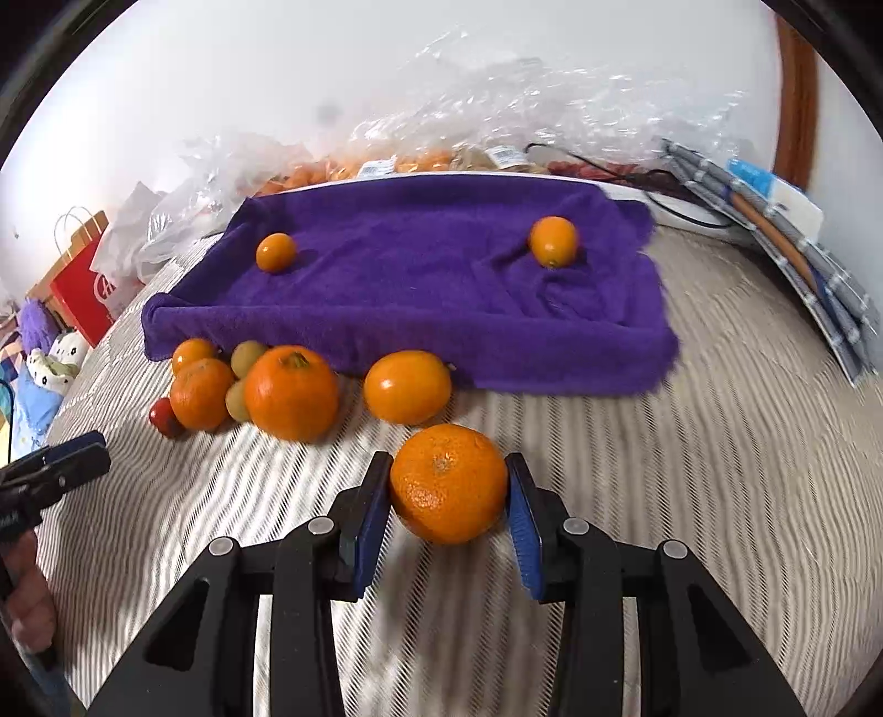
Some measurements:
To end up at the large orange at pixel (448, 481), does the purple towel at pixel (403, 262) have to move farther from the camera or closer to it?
closer
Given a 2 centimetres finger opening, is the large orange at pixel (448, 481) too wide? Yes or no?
yes
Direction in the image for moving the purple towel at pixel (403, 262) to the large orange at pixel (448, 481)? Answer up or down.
down
